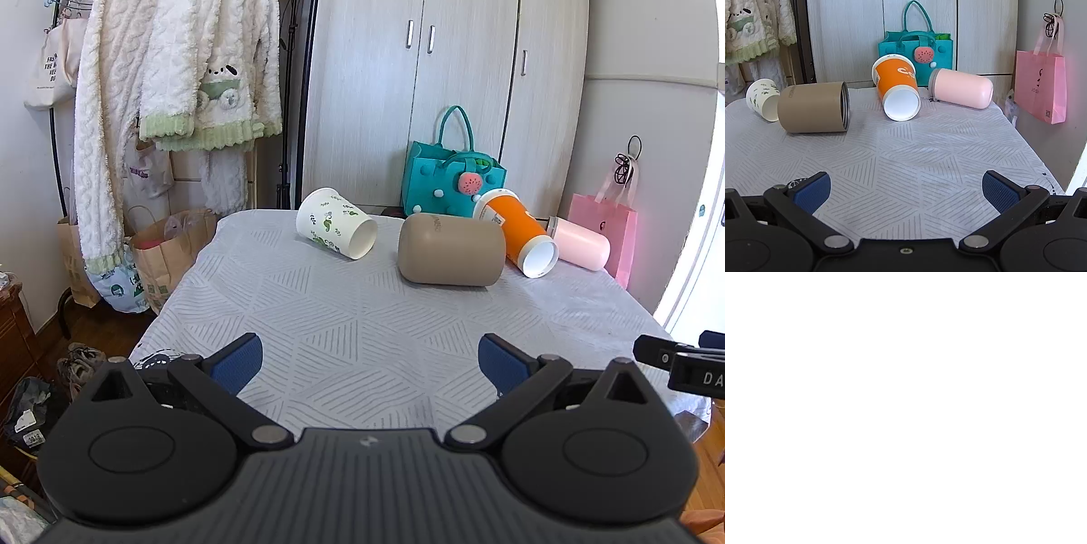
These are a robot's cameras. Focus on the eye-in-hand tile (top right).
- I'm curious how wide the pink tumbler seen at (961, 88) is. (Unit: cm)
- around 6.0cm
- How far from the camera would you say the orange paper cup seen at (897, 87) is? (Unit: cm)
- around 35.0cm
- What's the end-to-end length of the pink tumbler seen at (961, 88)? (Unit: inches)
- around 4.6in
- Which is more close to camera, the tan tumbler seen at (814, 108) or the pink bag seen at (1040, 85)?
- the tan tumbler
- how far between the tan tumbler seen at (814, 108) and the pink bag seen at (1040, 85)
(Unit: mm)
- around 853mm
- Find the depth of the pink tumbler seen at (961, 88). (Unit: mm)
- around 401mm
